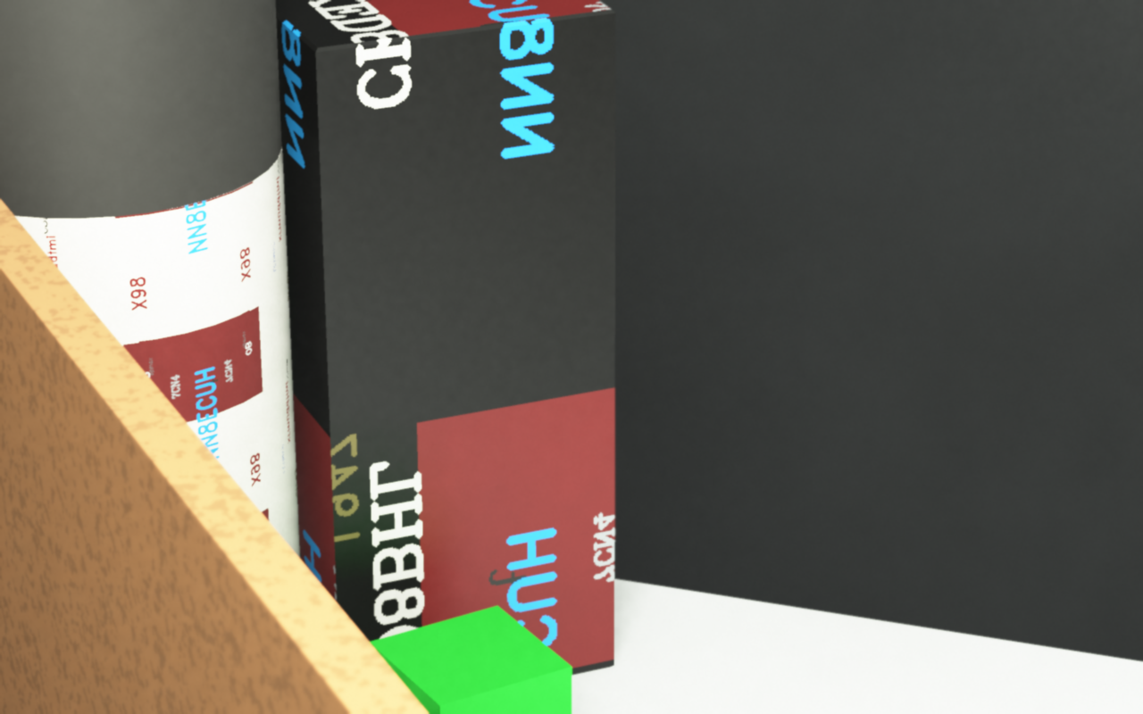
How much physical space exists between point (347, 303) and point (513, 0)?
0.278ft

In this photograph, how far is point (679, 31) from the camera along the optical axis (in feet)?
3.624

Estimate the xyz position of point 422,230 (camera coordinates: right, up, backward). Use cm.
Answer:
(-3.6, 3.1, -76.1)

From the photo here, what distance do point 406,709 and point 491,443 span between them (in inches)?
16.31

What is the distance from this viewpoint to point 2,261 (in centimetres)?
50.9

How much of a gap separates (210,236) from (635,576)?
1.644 ft

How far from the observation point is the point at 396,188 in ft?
2.472

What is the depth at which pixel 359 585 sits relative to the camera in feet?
2.596

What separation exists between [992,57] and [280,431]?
0.394 m

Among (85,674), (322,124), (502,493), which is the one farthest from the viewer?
(502,493)

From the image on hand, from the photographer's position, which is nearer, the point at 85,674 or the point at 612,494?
the point at 85,674

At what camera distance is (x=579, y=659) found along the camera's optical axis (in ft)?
2.711

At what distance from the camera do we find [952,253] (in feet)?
3.619

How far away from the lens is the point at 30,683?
54.1 cm

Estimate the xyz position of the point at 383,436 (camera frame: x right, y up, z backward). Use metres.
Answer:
(-0.047, -0.020, -0.778)

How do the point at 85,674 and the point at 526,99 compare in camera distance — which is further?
the point at 526,99

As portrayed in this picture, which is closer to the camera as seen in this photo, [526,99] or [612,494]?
[526,99]

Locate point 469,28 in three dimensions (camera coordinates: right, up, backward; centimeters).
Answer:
(-2.4, 7.8, -74.6)

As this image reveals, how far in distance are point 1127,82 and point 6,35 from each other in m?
0.482

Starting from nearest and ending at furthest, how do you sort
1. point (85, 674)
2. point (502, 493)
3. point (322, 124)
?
point (85, 674), point (322, 124), point (502, 493)

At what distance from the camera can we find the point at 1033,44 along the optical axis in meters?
1.064

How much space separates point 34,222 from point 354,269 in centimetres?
8.5

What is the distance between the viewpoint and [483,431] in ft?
2.587
